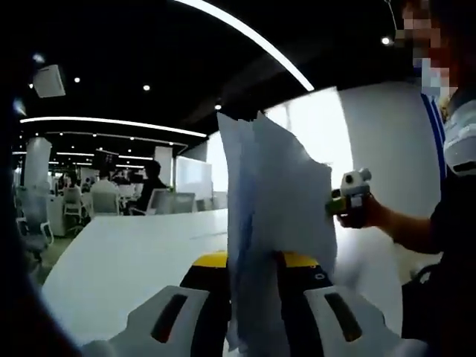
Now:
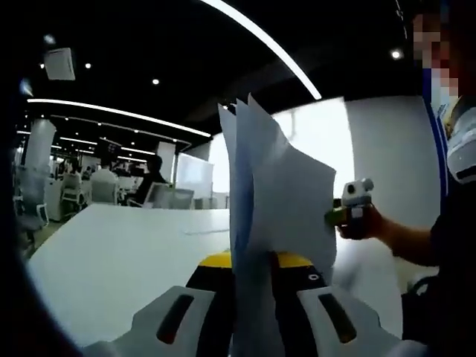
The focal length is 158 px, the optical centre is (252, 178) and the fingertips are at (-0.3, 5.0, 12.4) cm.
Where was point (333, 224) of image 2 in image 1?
[333, 214]
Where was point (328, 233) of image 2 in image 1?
[328, 225]
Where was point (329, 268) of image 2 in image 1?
[331, 261]
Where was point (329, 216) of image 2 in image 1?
[329, 206]
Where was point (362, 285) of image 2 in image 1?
[364, 277]
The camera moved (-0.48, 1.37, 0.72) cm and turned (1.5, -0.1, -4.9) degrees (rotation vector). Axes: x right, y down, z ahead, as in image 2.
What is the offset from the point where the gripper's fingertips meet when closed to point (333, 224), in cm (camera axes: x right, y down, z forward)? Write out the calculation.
Same point in image 1: (333, 214)
Lens distortion: too large to triangulate
Depth ≈ 27.9 cm
Right of the camera ≈ 16.5 cm
Down from the camera ≈ 9.2 cm
Offset = (right, down, depth) − fingertips = (16.5, 9.2, 27.9) − (-0.3, 5.0, 12.4) = (16.8, 4.2, 15.5) cm
If I closed now, would that point be between the fingertips? no
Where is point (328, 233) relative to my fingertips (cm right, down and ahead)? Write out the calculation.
Same point in image 1: (328, 225)
Lens distortion: too large to triangulate
Depth ≈ 26.9 cm
Right of the camera ≈ 14.9 cm
Down from the camera ≈ 10.6 cm
Offset = (right, down, depth) − fingertips = (14.9, 10.6, 26.9) − (-0.3, 5.0, 12.4) = (15.2, 5.6, 14.5) cm
If I closed now, would that point be between the fingertips? no
